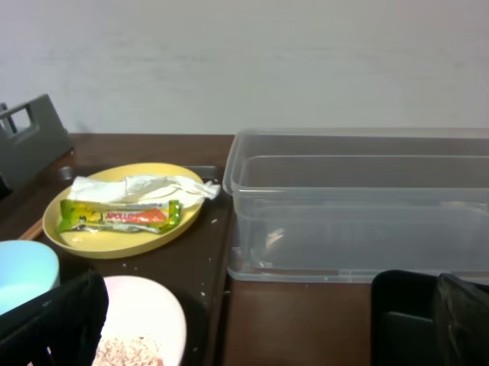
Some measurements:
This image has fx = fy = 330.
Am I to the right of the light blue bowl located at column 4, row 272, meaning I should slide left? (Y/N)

Y

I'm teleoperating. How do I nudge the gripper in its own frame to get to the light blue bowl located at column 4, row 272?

9.3 in left, 5.0 in down and 6.3 in forward

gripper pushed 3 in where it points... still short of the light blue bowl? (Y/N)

Y

